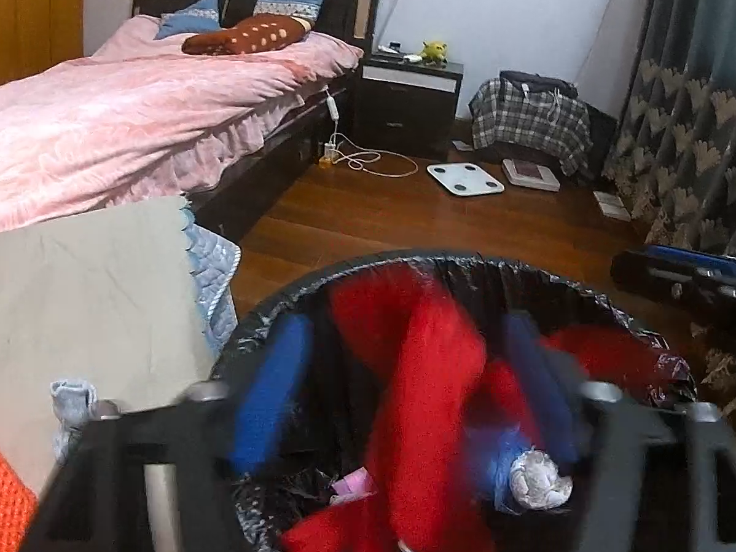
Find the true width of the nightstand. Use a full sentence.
The width across the nightstand works out to 50.6 cm.
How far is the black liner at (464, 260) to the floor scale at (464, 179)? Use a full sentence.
Between the black liner and the floor scale, the distance is 142.7 cm.
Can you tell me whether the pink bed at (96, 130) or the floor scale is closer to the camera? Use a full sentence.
For the pink bed versus the floor scale, closer to the camera is the pink bed.
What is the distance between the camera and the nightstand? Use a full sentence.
The range from the camera to the nightstand is 177.6 cm.
